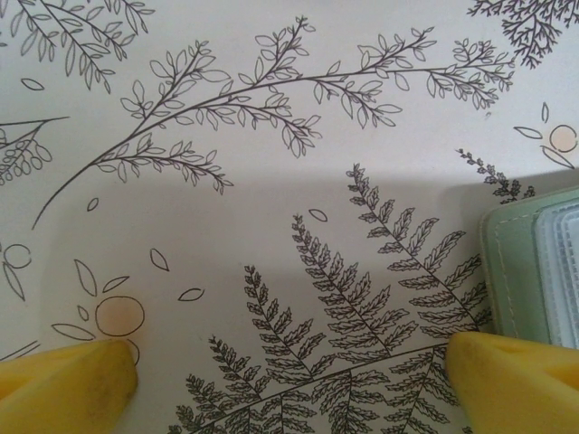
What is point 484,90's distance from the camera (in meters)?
0.091

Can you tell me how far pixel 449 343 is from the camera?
0.299 ft

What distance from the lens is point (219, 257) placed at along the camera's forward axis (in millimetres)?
91

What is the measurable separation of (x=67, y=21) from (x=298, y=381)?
11.0 centimetres

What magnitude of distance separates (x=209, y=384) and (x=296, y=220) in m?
0.049

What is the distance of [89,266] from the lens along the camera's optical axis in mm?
91

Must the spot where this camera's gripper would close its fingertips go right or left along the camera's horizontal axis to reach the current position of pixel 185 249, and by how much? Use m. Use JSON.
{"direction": "left", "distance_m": 0.029}

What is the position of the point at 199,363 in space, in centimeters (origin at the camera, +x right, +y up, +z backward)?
(-2.5, -3.8, -9.2)

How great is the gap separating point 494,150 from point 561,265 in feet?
0.108

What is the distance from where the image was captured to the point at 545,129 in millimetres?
92

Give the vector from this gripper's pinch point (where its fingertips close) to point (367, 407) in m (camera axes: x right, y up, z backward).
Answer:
(0.018, -0.017, 0.000)

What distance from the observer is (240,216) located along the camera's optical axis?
9.1 cm

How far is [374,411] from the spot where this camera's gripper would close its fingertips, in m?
0.027

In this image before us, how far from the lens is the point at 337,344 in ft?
0.305

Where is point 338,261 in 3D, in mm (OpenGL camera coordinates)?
(12, -12, -92)

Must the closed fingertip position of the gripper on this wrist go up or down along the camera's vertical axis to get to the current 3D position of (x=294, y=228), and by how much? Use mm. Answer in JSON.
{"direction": "up", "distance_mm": 32}

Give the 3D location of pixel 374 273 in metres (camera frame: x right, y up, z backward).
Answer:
(0.021, -0.015, -0.093)

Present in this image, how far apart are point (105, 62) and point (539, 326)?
0.129 m

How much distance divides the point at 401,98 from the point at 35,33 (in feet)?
0.310

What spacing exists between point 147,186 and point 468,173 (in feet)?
0.274

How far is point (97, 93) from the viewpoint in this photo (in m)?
0.089

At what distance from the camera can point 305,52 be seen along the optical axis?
9.0 cm
